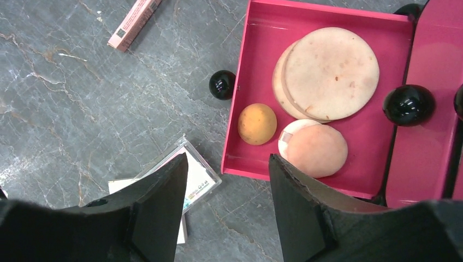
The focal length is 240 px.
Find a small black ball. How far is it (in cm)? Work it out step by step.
Pixel: (409, 105)
Opposite edges: (408, 84), (408, 125)
Span in the image = 125 - 84 = 41 px
Actual span ≈ 2.9 cm
Depth = focal length * actual span / span in the image = 240 * 2.9 / 41 = 17.0 cm
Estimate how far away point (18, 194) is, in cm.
28.0
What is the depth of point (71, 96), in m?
0.271
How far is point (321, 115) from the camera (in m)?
0.227
